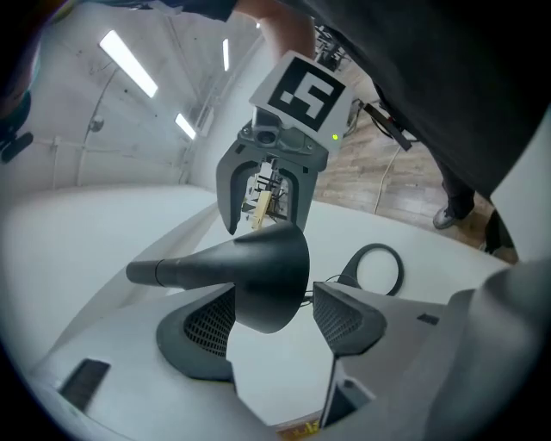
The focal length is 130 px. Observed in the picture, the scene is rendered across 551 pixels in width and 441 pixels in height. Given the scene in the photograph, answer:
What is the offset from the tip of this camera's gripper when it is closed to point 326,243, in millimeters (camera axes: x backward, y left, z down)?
(-342, -174, 33)

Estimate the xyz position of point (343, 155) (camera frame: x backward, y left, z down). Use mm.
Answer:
(-1601, -933, -903)

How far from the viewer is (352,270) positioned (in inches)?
12.77

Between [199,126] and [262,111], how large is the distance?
5.308 metres

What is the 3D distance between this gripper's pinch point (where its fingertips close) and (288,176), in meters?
0.110

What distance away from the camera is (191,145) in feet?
12.144

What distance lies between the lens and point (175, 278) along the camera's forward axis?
0.128m

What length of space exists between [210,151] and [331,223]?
5.269m

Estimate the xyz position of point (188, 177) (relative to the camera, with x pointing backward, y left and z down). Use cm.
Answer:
(-414.1, 322.2, -157.6)

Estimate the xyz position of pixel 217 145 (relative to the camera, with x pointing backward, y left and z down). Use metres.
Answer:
(-4.247, 2.212, -2.765)

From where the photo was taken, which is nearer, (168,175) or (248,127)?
(248,127)

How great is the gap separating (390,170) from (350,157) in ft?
2.157

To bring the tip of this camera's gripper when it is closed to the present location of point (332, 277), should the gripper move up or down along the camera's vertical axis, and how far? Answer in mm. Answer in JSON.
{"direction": "down", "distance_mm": 124}

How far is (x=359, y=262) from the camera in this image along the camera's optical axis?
0.324 metres

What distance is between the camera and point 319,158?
0.134m

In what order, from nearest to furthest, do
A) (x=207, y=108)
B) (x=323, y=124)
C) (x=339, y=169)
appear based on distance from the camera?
(x=323, y=124), (x=339, y=169), (x=207, y=108)

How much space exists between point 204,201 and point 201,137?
3821mm

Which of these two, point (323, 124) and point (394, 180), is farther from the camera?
point (394, 180)

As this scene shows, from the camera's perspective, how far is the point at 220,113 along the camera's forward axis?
396.6 centimetres

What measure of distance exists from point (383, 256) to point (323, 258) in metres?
0.204

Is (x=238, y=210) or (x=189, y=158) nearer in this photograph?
(x=238, y=210)

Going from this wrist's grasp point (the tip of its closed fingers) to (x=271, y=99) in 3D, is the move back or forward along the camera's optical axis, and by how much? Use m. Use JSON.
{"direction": "back", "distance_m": 0.022}

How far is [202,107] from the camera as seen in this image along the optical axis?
3206mm

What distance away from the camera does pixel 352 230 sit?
37.1cm

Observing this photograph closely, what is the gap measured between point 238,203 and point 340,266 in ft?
1.170

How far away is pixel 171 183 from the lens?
3.160 metres

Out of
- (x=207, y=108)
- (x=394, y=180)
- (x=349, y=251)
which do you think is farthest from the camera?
(x=207, y=108)
